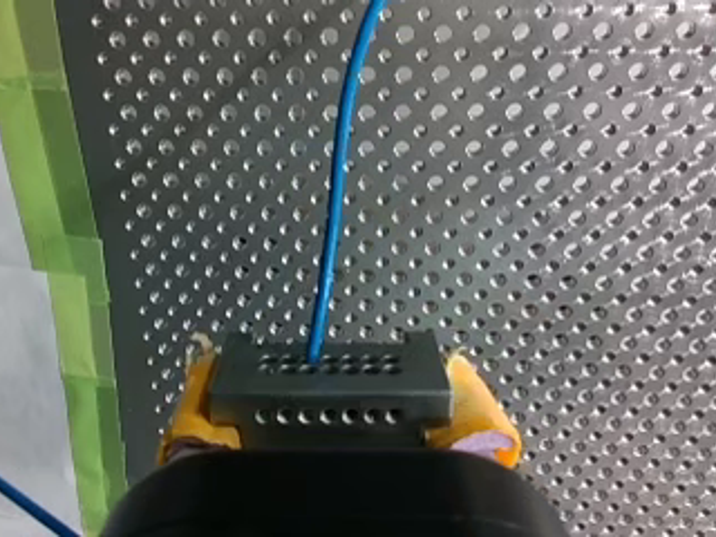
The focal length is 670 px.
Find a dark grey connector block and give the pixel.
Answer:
[330,377]

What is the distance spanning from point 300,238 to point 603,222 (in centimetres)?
17.7

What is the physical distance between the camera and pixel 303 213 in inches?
16.24

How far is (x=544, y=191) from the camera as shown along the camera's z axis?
39.2 cm

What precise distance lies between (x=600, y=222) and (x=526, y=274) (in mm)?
50

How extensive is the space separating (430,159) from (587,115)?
0.086 metres

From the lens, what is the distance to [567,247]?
1.327 feet

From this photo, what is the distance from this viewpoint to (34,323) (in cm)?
46.0

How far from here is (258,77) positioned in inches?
15.05

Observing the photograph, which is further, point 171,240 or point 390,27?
point 171,240

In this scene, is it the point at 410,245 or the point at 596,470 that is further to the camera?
the point at 596,470

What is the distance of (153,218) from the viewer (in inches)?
16.47

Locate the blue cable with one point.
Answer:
(336, 202)

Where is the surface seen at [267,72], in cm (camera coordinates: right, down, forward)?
(-5.1, -10.9, 37.8)

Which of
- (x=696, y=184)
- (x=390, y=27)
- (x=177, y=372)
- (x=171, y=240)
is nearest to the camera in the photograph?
(x=390, y=27)

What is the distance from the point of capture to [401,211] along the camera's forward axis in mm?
406

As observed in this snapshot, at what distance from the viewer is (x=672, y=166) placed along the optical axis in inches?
14.99

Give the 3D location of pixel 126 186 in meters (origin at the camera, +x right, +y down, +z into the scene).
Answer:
(-0.143, -0.051, 0.411)

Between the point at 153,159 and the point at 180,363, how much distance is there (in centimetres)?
14.4
